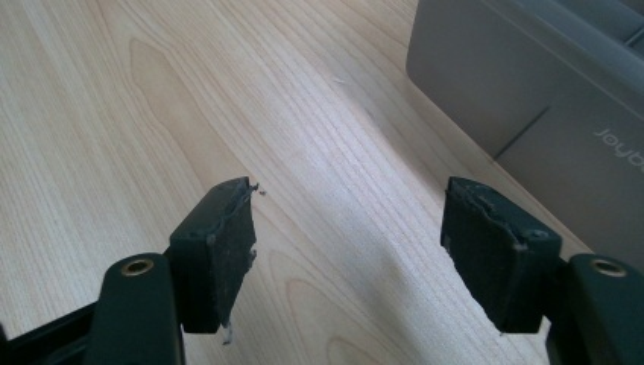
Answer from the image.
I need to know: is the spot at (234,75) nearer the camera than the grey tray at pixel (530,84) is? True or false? False.
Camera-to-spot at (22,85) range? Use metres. 0.192 meters.
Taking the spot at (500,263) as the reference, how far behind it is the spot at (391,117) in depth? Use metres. 0.101 meters.
